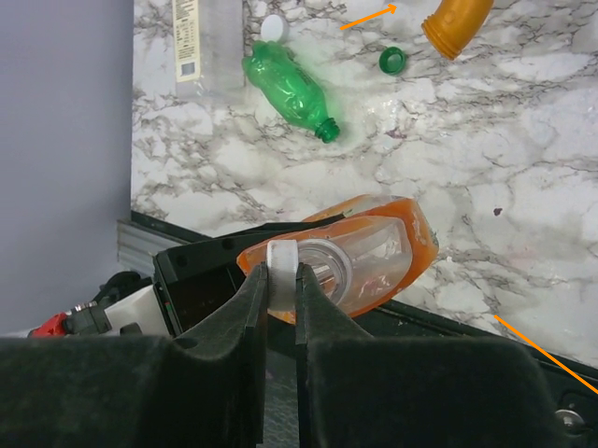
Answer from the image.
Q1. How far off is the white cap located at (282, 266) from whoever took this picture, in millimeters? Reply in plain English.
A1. Approximately 147 millimeters.

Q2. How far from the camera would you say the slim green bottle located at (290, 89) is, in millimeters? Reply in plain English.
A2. The camera is 455 millimeters from the slim green bottle located at (290, 89).

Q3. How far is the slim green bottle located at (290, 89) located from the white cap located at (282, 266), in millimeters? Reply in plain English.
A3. About 361 millimeters.

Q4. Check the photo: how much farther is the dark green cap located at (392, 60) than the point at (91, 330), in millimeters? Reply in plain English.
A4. Close to 238 millimeters.

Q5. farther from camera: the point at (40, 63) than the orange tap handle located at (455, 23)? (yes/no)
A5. yes

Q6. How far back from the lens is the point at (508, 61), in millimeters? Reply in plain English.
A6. Close to 376 millimeters.

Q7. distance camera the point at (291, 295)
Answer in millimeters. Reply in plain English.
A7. The depth is 148 millimeters.

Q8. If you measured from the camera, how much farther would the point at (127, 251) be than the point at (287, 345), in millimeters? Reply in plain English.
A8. It's 195 millimeters farther away.

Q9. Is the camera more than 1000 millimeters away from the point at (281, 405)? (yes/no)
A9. no

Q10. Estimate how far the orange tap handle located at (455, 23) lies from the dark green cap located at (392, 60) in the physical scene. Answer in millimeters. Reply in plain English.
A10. Approximately 319 millimeters.

